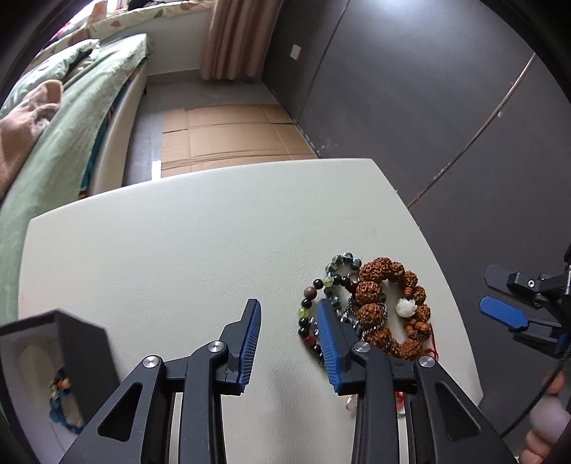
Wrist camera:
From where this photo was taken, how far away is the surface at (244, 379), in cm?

6.9

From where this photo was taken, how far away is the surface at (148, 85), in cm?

96.9

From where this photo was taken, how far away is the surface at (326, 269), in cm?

17.6

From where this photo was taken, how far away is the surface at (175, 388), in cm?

6.3

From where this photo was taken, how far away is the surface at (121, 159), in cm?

52.9

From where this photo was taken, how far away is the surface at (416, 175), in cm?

54.2

